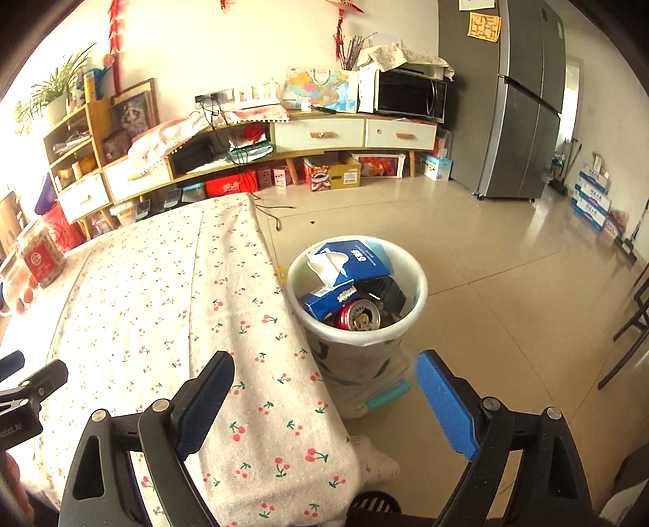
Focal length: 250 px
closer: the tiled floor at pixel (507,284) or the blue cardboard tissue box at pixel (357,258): The blue cardboard tissue box
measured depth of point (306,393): 0.20 meters
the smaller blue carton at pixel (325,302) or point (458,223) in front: The smaller blue carton at pixel (325,302)
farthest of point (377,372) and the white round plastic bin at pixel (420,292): Point (377,372)
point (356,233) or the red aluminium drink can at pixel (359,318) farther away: Point (356,233)
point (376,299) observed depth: 0.30 meters
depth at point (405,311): 0.35 meters
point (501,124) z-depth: 0.88 meters
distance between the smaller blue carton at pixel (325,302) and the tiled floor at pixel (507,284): 0.82 meters
